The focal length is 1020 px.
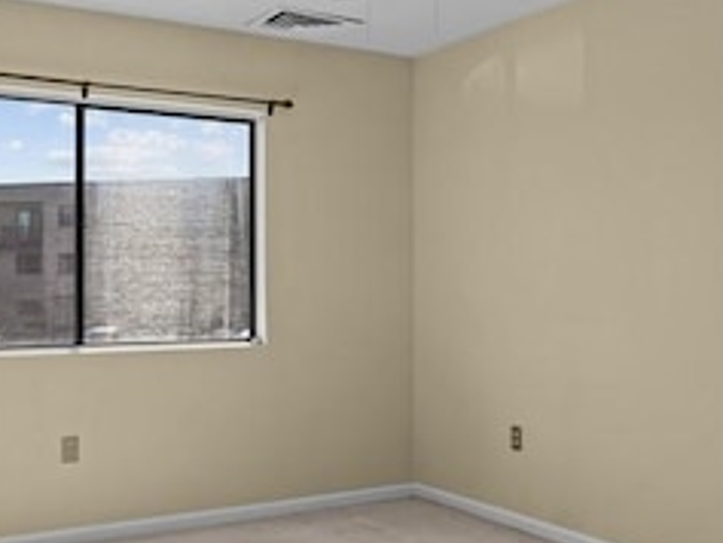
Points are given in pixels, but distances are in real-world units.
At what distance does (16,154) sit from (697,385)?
3055 mm

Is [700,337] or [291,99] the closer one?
[700,337]

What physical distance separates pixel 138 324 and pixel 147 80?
1141mm

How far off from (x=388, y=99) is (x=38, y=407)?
239 cm

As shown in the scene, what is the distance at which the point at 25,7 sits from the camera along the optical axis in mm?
4468

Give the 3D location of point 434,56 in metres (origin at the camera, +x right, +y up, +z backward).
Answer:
(0.39, 1.14, -5.40)

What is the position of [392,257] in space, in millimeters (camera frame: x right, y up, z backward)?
(164, 74, -5487)

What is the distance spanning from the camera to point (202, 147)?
507 cm

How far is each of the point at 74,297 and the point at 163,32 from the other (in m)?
1.30

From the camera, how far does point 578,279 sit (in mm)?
4467

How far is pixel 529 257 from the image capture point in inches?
187

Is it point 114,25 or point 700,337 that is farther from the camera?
point 114,25

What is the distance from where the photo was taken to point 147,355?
4782 mm

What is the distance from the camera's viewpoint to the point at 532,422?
4722mm

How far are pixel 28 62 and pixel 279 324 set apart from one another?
1.70 meters

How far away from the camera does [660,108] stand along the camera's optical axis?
13.3 feet

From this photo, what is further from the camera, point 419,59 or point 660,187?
point 419,59

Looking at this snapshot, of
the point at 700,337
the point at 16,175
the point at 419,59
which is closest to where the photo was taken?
the point at 700,337

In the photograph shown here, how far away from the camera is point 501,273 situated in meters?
4.93

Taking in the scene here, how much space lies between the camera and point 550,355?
4626 mm

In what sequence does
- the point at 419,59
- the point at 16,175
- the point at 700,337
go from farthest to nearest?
the point at 419,59
the point at 16,175
the point at 700,337

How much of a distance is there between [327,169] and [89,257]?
1289 mm

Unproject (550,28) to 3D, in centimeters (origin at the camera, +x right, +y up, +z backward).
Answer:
(85, 109, -461)
